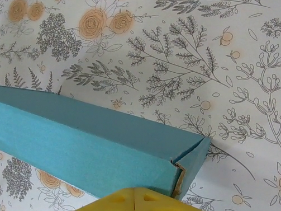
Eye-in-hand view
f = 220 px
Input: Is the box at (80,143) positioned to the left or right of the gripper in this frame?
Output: I'm going with left.
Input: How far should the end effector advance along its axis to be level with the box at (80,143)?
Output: Around 20 millimeters to go.
